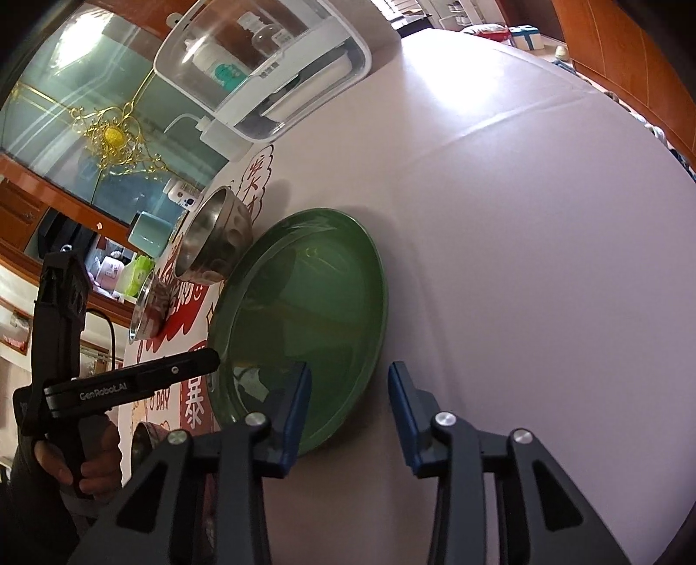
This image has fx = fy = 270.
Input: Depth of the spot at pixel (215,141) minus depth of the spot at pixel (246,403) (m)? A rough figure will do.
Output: 0.24 meters
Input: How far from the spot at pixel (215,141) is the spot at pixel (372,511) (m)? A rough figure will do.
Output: 0.60 meters
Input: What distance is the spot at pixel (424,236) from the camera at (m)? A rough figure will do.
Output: 0.15 meters
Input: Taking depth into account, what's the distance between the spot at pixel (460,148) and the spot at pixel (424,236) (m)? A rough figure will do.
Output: 0.08 meters
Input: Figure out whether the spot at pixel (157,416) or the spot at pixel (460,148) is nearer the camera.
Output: the spot at pixel (460,148)
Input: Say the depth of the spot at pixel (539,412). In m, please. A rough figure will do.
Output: 0.08 meters
